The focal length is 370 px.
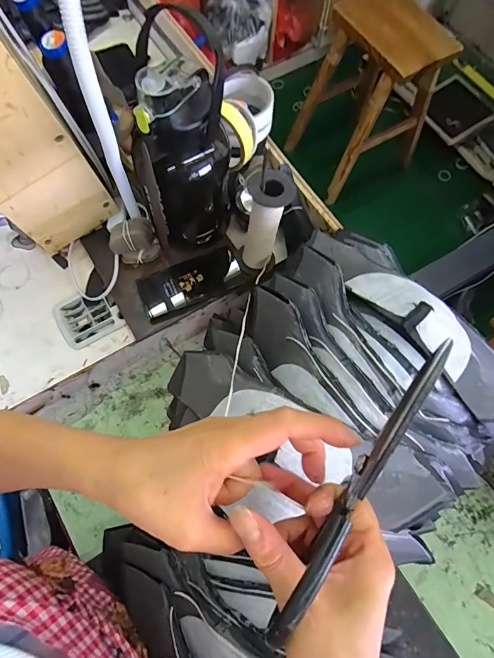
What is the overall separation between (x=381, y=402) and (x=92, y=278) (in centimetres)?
45.4

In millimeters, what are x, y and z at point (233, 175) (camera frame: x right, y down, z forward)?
(-23, -229, 587)

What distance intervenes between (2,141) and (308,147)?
1.73 m

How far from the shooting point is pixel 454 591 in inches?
18.32

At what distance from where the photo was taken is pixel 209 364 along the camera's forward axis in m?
0.44

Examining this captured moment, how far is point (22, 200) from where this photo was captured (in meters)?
0.48

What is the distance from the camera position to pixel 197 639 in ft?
1.09

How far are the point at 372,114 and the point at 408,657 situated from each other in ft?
4.71

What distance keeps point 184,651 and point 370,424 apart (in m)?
0.28

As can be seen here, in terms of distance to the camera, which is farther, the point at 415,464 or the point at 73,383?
the point at 73,383

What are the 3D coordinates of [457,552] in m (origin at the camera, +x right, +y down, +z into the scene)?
(0.272, 0.293, 0.484)

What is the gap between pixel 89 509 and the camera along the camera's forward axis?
0.48 meters

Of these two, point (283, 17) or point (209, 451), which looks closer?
point (209, 451)

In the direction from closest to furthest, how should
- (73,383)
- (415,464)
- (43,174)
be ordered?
(415,464)
(43,174)
(73,383)

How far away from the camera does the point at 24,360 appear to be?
52.9 cm

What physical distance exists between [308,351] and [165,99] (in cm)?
30.2

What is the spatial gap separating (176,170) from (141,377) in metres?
0.29

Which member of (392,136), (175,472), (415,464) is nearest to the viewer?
(175,472)

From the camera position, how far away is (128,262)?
0.57 m

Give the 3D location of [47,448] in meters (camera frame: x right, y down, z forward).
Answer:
(-0.132, 0.079, 0.231)

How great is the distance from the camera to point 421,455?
0.37 metres

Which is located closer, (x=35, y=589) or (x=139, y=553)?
(x=35, y=589)

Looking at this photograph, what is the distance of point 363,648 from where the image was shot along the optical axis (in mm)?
179
